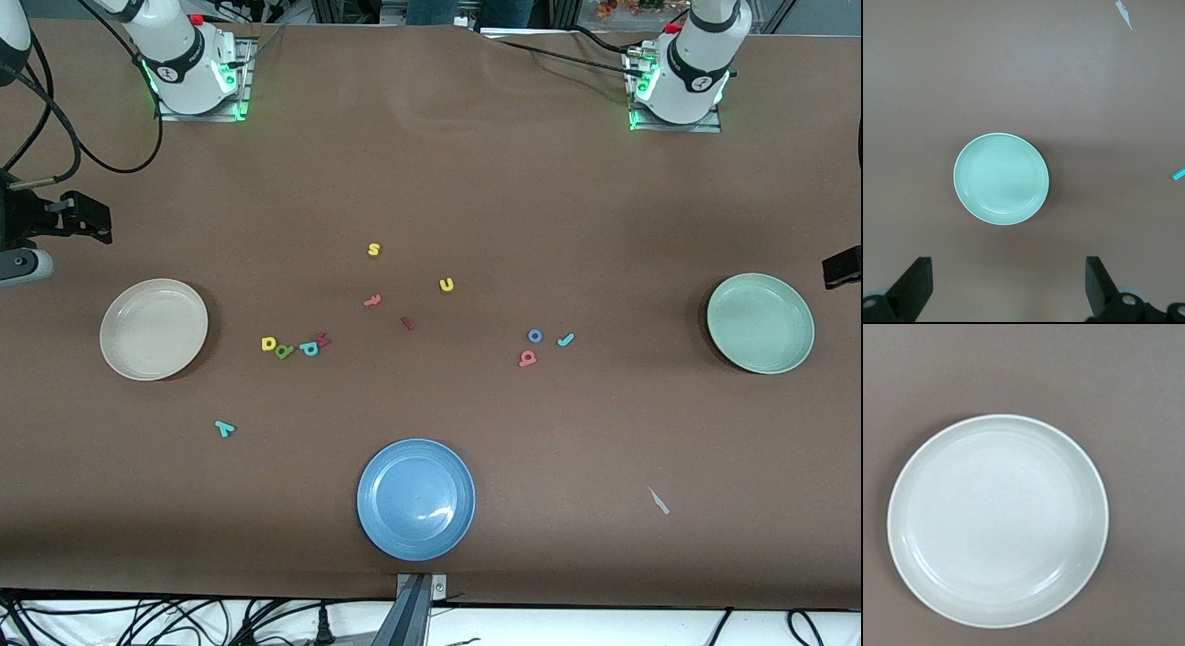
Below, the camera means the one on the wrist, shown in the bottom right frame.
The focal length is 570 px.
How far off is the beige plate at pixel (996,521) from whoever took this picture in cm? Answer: Estimated at 53.2cm.
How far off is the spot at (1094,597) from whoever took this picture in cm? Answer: Estimated at 56.3cm.
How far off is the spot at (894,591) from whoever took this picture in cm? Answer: Estimated at 53.4cm.
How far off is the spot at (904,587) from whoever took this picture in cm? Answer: Estimated at 53.5cm.
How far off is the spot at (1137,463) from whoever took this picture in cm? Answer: Estimated at 54.6cm.
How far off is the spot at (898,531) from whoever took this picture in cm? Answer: Estimated at 50.9cm.
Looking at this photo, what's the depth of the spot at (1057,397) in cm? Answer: It's 52.5cm away.
